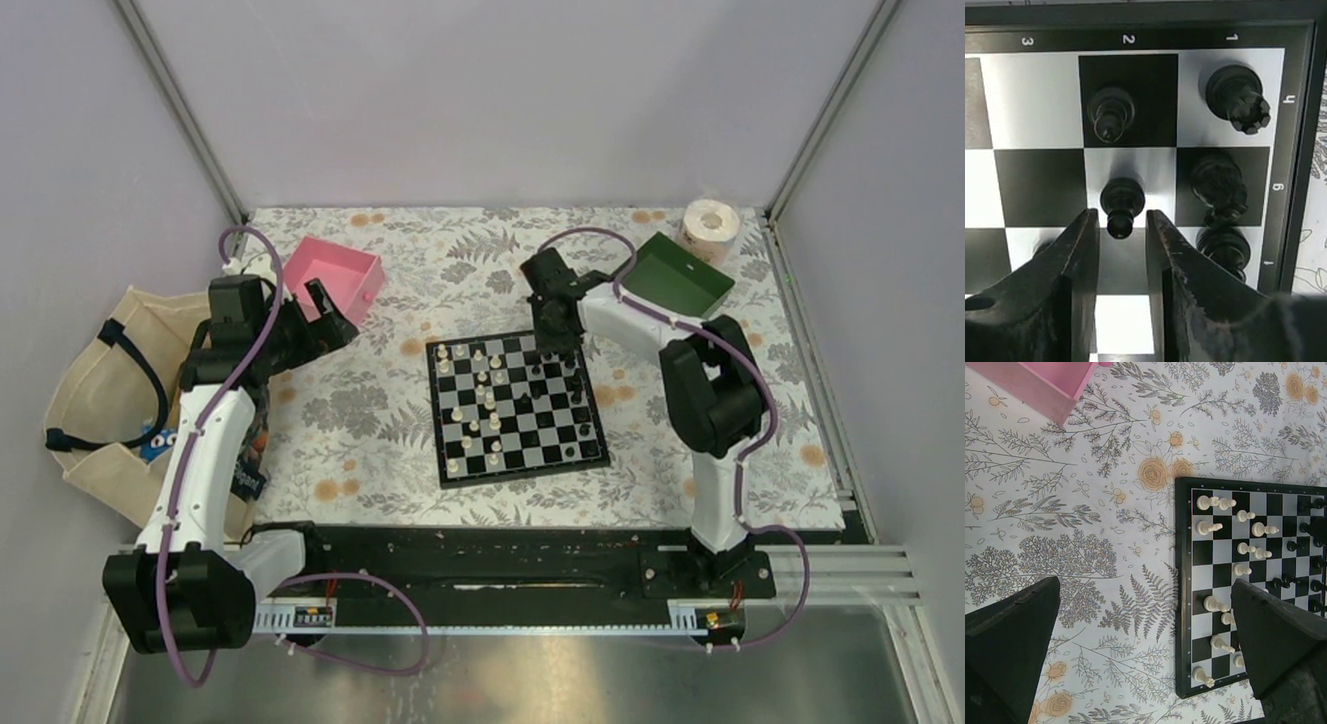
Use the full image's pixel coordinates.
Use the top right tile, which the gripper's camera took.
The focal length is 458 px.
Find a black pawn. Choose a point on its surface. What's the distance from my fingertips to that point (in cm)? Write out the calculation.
Where the fingertips would meet: at (1118, 223), depth ≈ 14.9 cm
Black pawn: at (1121, 205), depth ≈ 15.4 cm
Forward = object depth − fingertip depth = 15.4 − 14.9 = 0.5 cm
Right of the fingertips ≈ 0.1 cm
Down from the fingertips ≈ -0.6 cm
Straight-line distance = √(forward² + right² + down²) = √(0.5² + 0.1² + (-0.6)²) = 0.8 cm
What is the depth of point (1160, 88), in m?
0.147
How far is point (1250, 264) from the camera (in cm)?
17.4
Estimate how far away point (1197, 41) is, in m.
0.141
